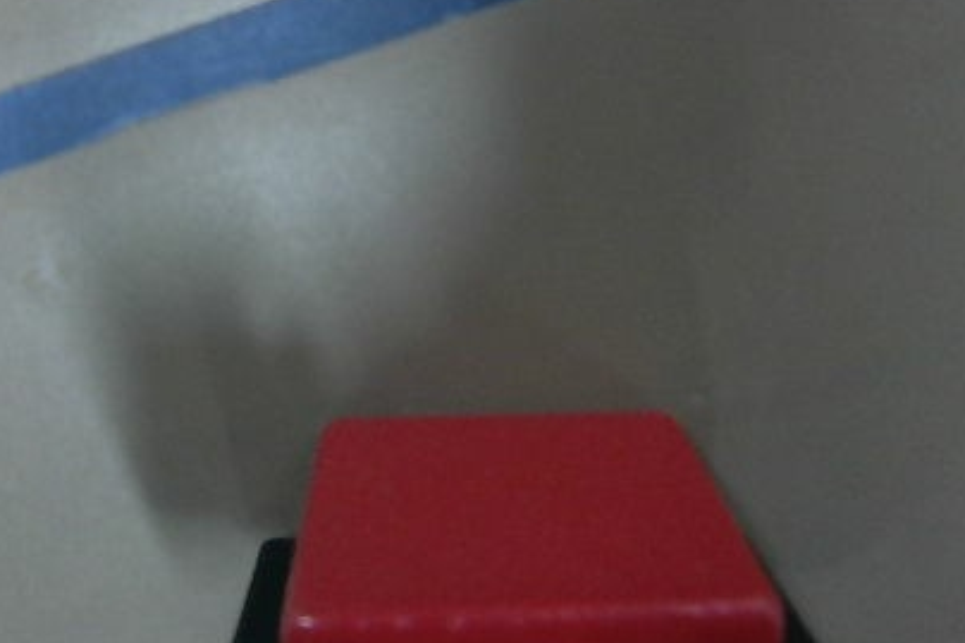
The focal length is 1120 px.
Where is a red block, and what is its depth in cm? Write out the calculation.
Location: (521, 589)
Edge pixels: (290, 590), (775, 590)
Size in pixels = 775 - 290 = 485 px
Actual size: about 5.1 cm
Distance from the camera = focal length * actual size / size in pixels = 1120 * 5.1 / 485 = 11.8 cm
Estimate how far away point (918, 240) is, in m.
0.156
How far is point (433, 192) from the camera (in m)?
0.156
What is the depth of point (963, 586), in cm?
17.1
